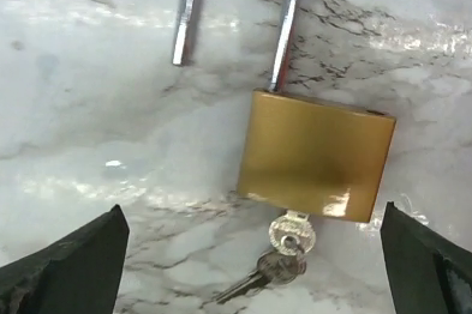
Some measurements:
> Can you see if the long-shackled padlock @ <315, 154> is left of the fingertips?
No.
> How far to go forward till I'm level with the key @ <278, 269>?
19 mm.
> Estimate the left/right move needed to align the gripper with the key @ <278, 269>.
9 mm right.
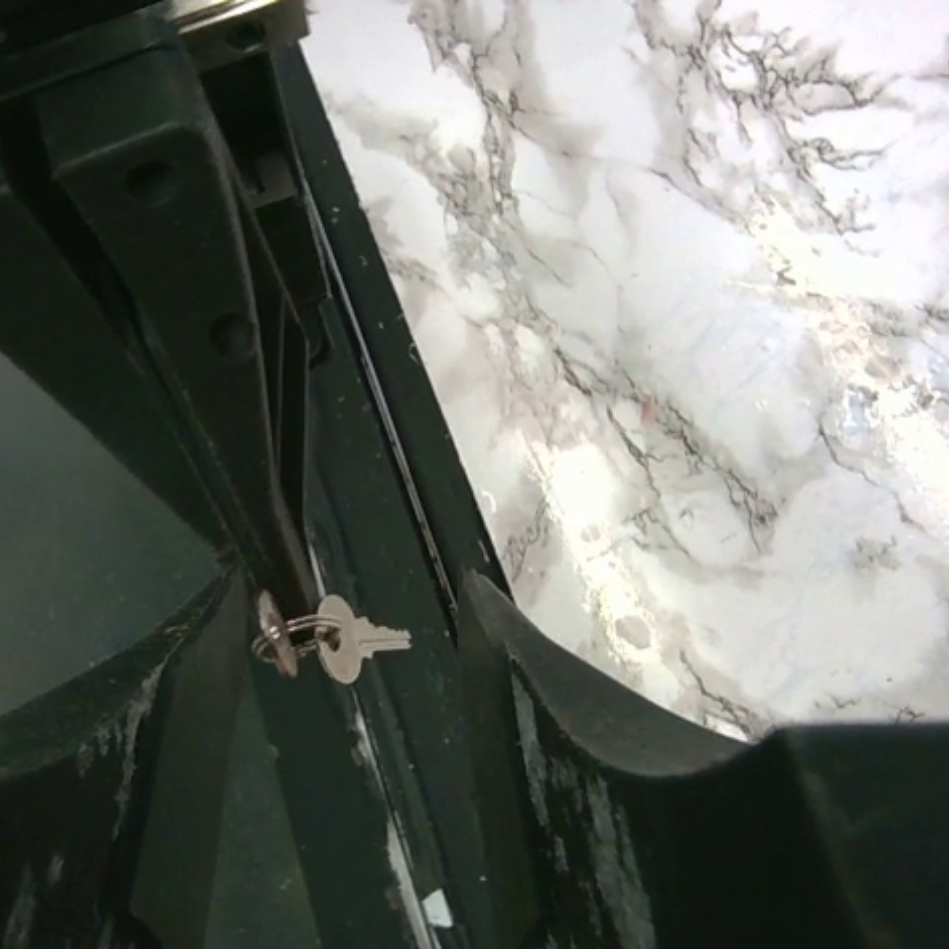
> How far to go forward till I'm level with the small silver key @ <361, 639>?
11 mm.
